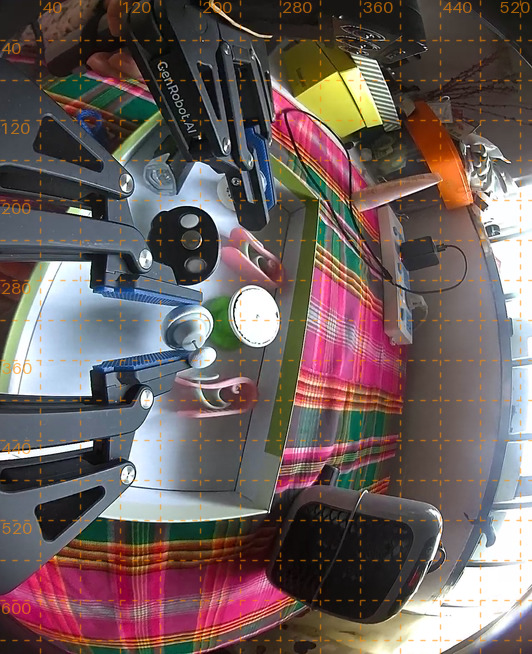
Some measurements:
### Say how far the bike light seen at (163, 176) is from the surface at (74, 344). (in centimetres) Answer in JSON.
{"estimate_cm": 10.5}

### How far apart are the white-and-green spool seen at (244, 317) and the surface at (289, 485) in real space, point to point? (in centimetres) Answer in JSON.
{"estimate_cm": 15.6}

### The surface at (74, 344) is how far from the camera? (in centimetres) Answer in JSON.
{"estimate_cm": 10.1}

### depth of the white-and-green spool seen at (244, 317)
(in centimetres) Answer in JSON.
{"estimate_cm": 13.2}

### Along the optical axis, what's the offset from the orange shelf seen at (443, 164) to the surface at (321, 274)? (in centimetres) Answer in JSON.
{"estimate_cm": -7.0}

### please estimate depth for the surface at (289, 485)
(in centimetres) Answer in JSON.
{"estimate_cm": 18.5}

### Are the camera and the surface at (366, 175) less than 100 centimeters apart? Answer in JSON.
{"estimate": true}

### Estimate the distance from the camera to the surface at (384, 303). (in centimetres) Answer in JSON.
{"estimate_cm": 34.4}

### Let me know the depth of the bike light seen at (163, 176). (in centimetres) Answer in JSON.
{"estimate_cm": 12.2}

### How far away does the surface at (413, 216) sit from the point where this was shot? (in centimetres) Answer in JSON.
{"estimate_cm": 49.7}

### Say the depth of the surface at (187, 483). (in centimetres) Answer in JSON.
{"estimate_cm": 12.7}

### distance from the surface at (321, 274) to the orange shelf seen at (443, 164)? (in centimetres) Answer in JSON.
{"estimate_cm": 40.3}

